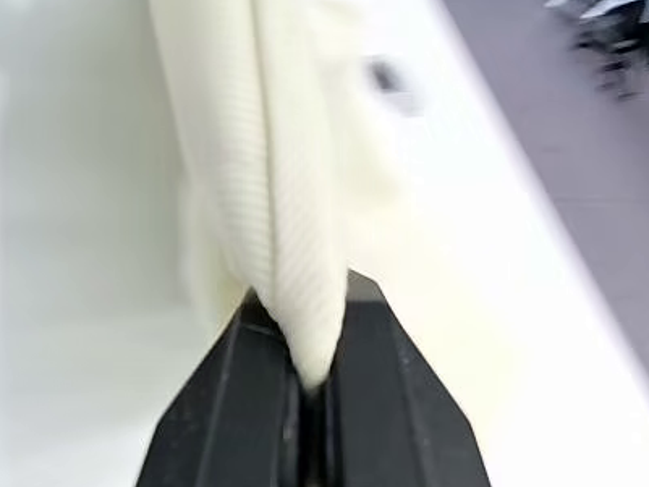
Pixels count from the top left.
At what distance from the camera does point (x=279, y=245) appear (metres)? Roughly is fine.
Roughly 0.06 m from the viewpoint.
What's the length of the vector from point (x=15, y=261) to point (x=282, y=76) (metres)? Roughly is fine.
Just about 0.15 m.
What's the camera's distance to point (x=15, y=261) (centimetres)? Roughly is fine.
Depth: 18 cm.
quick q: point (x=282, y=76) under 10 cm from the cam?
yes
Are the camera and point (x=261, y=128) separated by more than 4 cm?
yes
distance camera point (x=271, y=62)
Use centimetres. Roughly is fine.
Roughly 7 cm.
